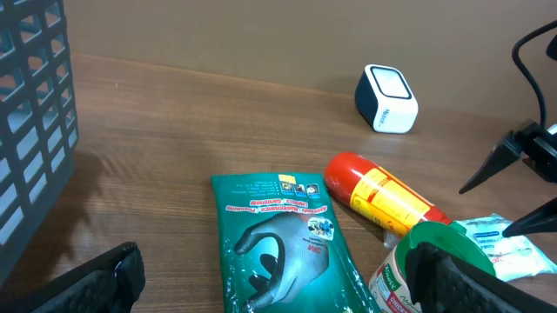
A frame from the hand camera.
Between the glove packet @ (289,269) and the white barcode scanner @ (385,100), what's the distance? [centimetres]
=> 37.4 cm
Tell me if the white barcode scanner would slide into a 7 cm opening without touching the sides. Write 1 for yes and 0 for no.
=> 0
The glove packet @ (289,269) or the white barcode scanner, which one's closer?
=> The glove packet
